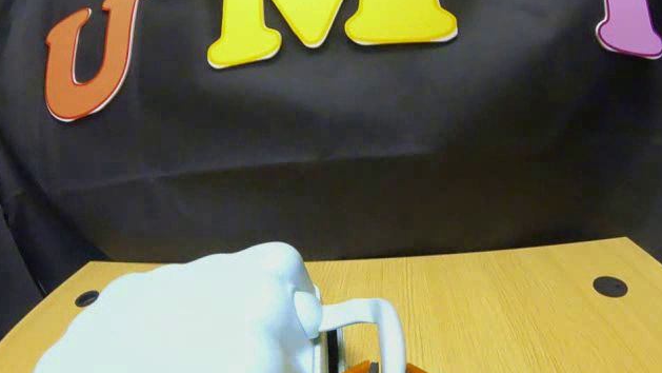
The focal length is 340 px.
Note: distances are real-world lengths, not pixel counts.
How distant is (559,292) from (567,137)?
0.250 m

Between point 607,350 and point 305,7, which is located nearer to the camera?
point 607,350

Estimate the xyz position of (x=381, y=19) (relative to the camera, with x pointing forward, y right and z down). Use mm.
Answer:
(387, 54, -252)

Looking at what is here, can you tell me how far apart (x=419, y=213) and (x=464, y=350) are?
0.765ft

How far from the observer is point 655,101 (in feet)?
1.062

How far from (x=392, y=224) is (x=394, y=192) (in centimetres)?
5.6

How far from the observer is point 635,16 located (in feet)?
0.959

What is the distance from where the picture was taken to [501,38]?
1.201ft

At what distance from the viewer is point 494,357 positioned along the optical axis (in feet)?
0.826

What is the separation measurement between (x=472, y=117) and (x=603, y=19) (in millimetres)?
302

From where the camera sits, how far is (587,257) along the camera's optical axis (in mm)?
380

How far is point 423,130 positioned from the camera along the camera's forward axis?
0.421m

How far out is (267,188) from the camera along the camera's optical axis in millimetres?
478

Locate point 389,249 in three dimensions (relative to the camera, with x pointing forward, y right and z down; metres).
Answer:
(0.481, 0.087, 0.106)

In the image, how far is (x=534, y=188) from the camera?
416mm

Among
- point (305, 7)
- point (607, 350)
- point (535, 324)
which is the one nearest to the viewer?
point (607, 350)

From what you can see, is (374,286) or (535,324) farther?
(374,286)

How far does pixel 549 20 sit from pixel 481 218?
0.356m

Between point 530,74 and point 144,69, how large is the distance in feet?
1.900

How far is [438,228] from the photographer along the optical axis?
460 mm

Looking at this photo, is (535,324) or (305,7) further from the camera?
(305,7)

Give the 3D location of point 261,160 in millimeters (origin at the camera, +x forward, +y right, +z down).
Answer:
(467, -99, -42)

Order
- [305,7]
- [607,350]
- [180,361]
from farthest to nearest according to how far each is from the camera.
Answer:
[305,7], [607,350], [180,361]
